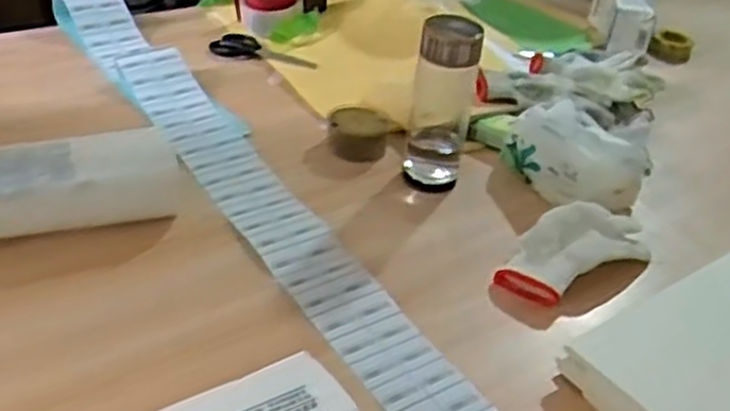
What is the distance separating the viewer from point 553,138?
2.993 feet

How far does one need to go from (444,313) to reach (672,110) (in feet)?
1.950

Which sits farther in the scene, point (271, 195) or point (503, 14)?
point (503, 14)

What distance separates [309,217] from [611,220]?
12.14 inches

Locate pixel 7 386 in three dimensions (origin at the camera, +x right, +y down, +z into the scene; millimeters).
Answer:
(-285, 144, 666)

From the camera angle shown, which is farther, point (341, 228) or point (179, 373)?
point (341, 228)

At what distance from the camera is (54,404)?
2.162 feet

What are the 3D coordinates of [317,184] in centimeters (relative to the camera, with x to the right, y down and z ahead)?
(-5.4, -2.4, 92.6)

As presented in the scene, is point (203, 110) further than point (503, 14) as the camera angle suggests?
No

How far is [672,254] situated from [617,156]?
12.0 centimetres

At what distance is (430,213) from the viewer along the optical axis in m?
0.889

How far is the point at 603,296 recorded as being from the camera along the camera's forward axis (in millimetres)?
828

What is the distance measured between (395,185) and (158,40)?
0.443 metres

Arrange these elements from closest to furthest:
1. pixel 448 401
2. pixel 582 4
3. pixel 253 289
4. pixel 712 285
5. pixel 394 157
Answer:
1. pixel 448 401
2. pixel 253 289
3. pixel 712 285
4. pixel 394 157
5. pixel 582 4

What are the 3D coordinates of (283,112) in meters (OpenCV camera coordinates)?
(-0.102, -0.117, 1.029)

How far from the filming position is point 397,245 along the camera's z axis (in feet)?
2.768

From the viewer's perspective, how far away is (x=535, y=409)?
2.228 feet

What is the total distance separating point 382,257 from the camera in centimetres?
83.3

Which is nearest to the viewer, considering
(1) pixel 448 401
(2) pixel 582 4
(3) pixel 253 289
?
(1) pixel 448 401

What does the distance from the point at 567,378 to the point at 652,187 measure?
0.352 metres

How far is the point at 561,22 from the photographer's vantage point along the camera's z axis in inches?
53.27

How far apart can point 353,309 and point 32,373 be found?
0.896ft

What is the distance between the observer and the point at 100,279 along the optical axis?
2.486 ft
